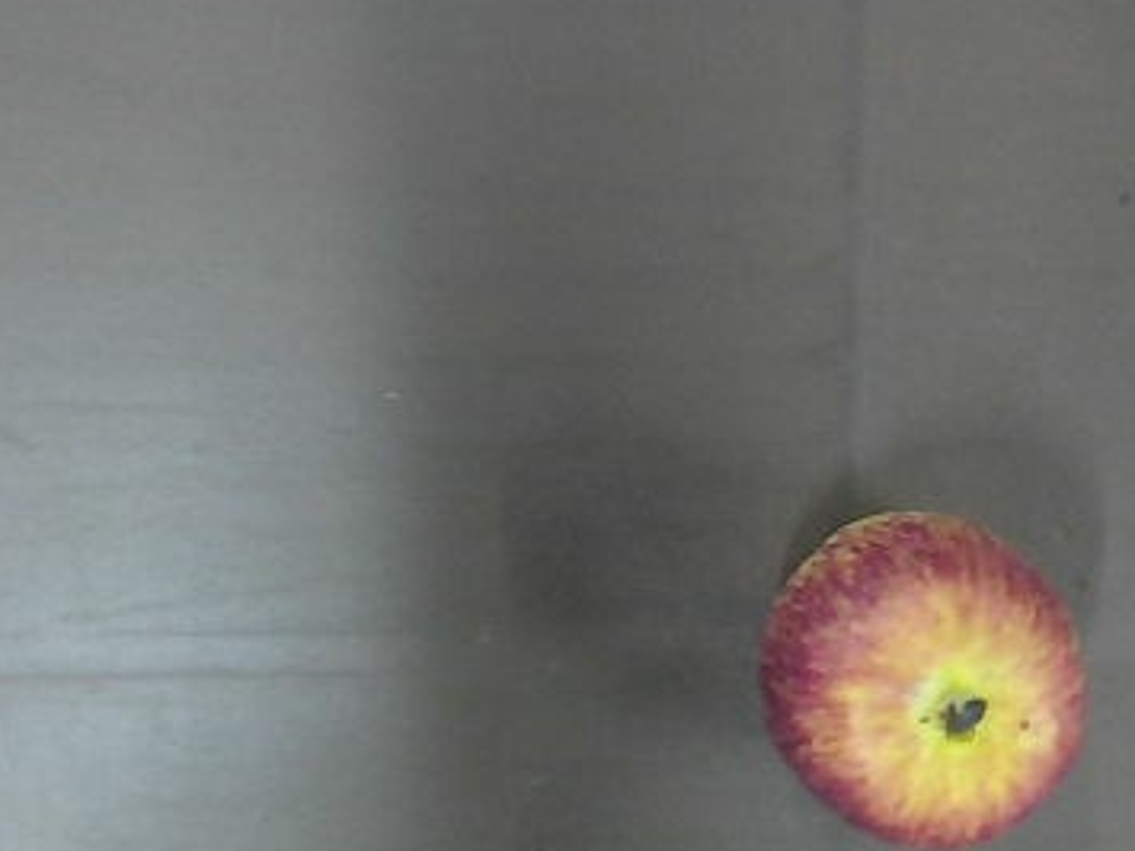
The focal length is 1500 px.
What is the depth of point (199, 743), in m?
0.368
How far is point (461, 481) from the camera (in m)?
0.354
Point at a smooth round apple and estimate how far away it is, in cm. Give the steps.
Location: (919, 667)
Endpoints: (806, 562), (1043, 799)
Span in the image = √((1043 − 806)² + (799 − 562)²) = 335 px
Physical span ≈ 6.9 cm
Depth = focal length × physical span / span in the image = 1500 × 6.9 / 335 = 30.9 cm
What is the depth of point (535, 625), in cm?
36.1
